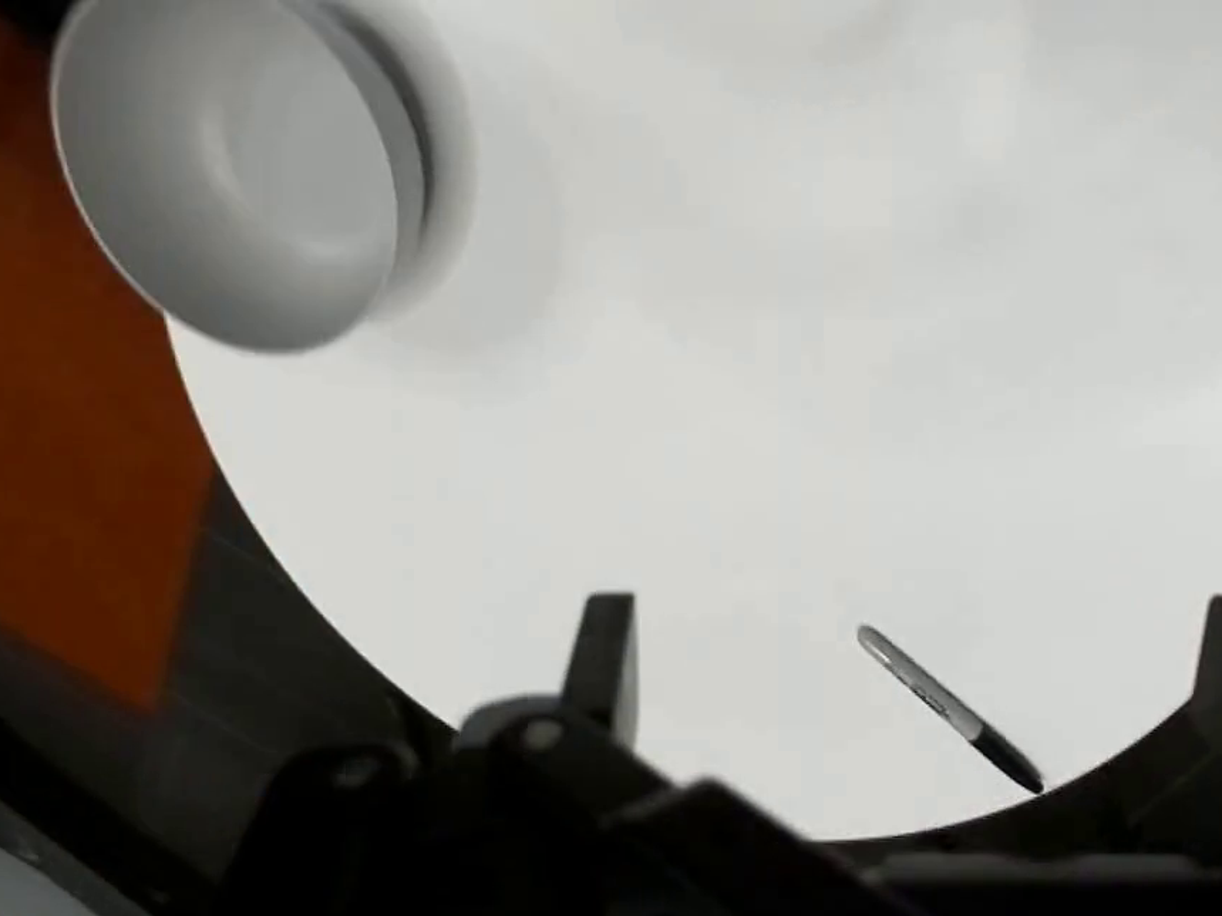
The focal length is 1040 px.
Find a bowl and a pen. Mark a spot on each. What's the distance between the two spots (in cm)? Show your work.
Bowl: pixel (242, 169), depth ≈ 52.2 cm
Pen: pixel (948, 709), depth ≈ 56.8 cm
Gap in the image plane ≈ 45.7 cm
Depth gap = 56.8 − 52.2 = 4.6 cm
Total distance = √(gap in the image plane² + depth gap²) = √(45.7² + 4.6²) = 45.9 cm
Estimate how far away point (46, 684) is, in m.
1.998
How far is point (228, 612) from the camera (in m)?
1.759
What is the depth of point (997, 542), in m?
0.516
